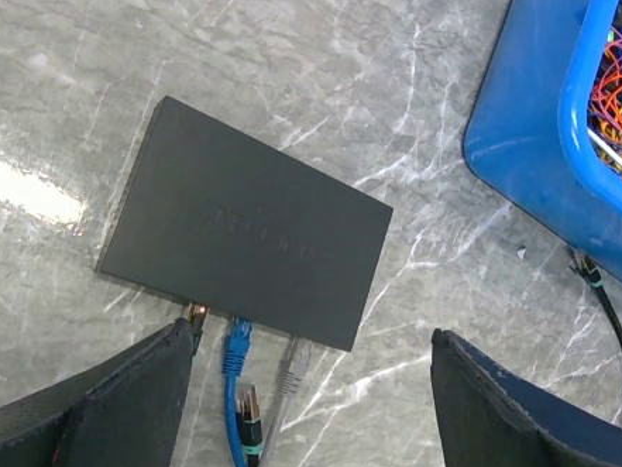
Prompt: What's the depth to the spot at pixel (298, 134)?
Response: 14.4 inches

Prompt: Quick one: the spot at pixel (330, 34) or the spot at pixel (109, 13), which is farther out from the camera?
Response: the spot at pixel (330, 34)

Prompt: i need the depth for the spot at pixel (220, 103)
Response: 13.4 inches

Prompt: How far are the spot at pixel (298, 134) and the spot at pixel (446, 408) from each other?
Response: 10.3 inches

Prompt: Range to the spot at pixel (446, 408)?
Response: 5.0 inches

